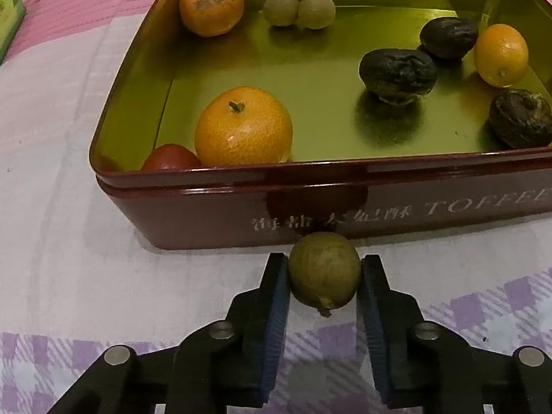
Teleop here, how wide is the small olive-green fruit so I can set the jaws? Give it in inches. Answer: 1.0 inches
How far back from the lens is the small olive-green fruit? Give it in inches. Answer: 4.3 inches
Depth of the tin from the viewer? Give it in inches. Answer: 4.9 inches
